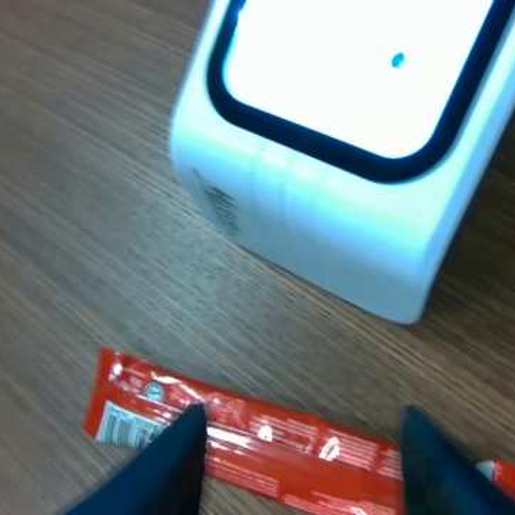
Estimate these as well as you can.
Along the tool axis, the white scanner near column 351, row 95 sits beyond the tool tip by 5.0 centimeters.
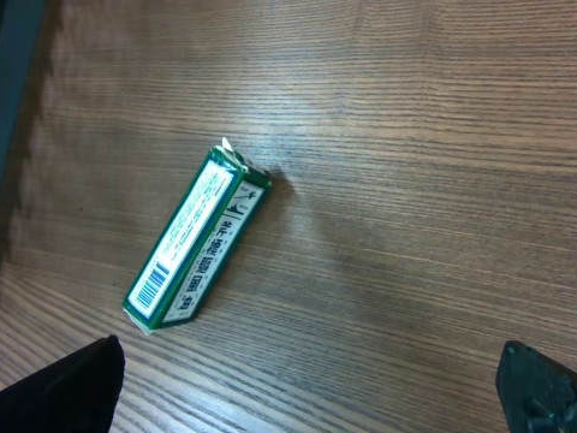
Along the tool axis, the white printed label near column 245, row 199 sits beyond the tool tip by 11.7 centimeters.
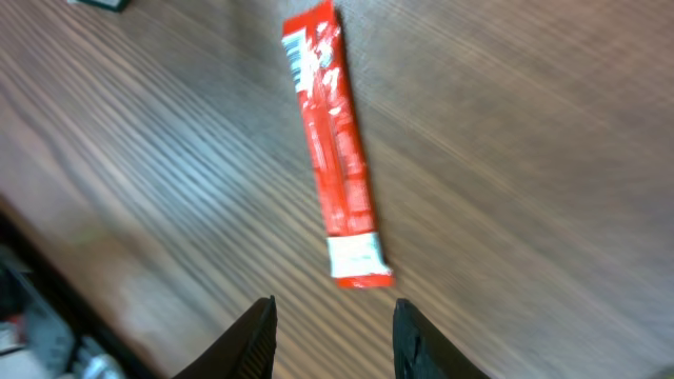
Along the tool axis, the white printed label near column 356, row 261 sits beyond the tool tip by 8.6 centimeters.
